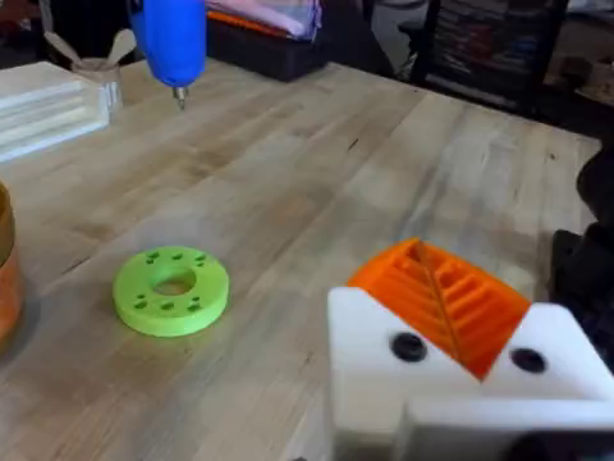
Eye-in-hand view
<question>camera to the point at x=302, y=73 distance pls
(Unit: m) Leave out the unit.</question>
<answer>0.869</answer>
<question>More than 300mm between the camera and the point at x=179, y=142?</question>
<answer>Yes.</answer>
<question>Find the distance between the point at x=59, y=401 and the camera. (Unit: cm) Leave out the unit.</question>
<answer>29.4</answer>
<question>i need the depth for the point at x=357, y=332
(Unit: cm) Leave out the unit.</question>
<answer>11.8</answer>
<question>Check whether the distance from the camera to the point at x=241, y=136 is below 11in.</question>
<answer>No.</answer>
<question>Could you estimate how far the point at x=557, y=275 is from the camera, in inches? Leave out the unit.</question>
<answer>18.0</answer>
